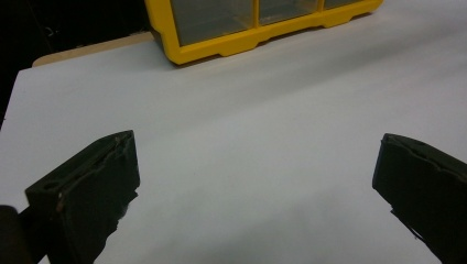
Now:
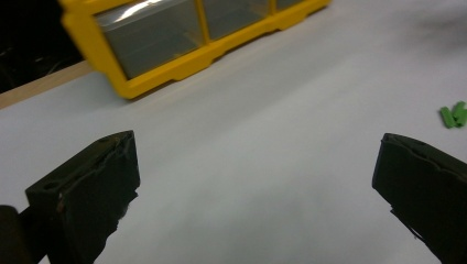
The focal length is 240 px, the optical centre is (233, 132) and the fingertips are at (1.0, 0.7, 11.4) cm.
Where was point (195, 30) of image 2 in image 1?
[246, 14]
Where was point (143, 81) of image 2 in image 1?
[194, 50]
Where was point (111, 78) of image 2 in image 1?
[166, 41]
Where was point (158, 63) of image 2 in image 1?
[208, 36]
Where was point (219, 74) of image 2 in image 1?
[261, 57]
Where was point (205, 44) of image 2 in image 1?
[254, 27]
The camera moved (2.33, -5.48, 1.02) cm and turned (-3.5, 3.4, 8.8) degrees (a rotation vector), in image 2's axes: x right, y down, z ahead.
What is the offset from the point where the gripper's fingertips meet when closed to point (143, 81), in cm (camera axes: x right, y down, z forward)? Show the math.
Match in image 1: (194, 50)
Lens distortion: small
With the camera's turn undone = (194, 50) rotated by (3.5, -3.4, -8.8) degrees = (164, 40)
Disparity in y = 40 - 81 = -41 px
Pixels from centre = 40 - 132 = -92 px
Depth = (focal length × move down - pixels from centre × move ahead) / disparity = (240 × (-5.48) - (-92) × 1.02) / (-41) = (-1315.2 - (-93.84)) / (-41) = -1221.36 / (-41) = 29.8 cm
Right of the camera = (x - centre x) × depth / focal length = (143 - 233) × 29.8 / 240 = -11.2 cm
Down from the camera = (y - centre y) × depth / focal length = (81 - 132) × 29.8 / 240 = -6.3 cm
From the fingertips = (right, down, depth) - fingertips = (-11.2, -6.3, 29.8) - (1.0, 0.7, 11.4) = (-12.2, -7.0, 18.4) cm
If I closed now, would that point be between the fingertips? no
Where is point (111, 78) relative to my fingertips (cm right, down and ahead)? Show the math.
Match in image 1: (166, 41)
Lens distortion: small
With the camera's turn undone = (166, 41) rotated by (3.5, -3.4, -8.8) degrees = (134, 35)
Disparity in y = 35 - 78 = -43 px
Pixels from centre = 35 - 132 = -97 px
Depth = (focal length × move down - pixels from centre × move ahead) / disparity = (240 × (-5.48) - (-97) × 1.02) / (-43) = (-1315.2 - (-98.94)) / (-43) = -1216.26 / (-43) = 28.3 cm
Right of the camera = (x - centre x) × depth / focal length = (111 - 233) × 28.3 / 240 = -14.4 cm
Down from the camera = (y - centre y) × depth / focal length = (78 - 132) × 28.3 / 240 = -6.4 cm
From the fingertips = (right, down, depth) - fingertips = (-14.4, -6.4, 28.3) - (1.0, 0.7, 11.4) = (-15.4, -7.1, 16.9) cm
If I closed now, would that point be between the fingertips? no
